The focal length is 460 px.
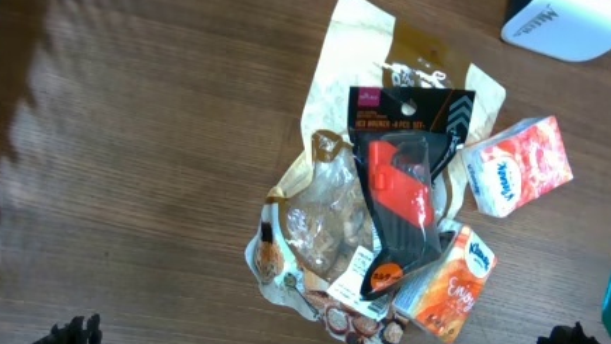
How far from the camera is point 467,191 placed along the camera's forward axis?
349 mm

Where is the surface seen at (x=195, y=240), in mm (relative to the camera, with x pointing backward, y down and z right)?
(-304, 46, -73)

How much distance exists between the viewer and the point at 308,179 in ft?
1.018

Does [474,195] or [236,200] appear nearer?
[236,200]

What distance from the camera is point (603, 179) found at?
1.237ft

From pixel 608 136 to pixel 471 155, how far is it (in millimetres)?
147

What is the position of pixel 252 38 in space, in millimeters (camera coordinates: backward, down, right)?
(-322, -92, -37)

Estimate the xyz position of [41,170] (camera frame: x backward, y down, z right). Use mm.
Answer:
(-288, -1, -165)

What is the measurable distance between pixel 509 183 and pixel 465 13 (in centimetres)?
14.0

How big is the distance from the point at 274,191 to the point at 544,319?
0.794 ft

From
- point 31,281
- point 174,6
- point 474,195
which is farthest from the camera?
point 474,195

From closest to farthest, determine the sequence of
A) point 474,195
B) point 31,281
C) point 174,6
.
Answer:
point 31,281
point 174,6
point 474,195

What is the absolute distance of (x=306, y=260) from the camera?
28.9 centimetres

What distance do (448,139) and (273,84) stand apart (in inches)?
4.93

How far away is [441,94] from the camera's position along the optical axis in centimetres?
29.0

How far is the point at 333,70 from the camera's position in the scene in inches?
11.81

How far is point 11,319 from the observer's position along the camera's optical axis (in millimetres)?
277

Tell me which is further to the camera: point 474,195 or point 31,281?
point 474,195

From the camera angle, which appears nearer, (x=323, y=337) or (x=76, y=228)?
(x=76, y=228)

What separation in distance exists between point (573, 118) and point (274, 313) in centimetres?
29.1

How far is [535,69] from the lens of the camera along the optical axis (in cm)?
37.0

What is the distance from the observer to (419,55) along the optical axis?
1.047 feet

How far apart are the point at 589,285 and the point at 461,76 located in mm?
206
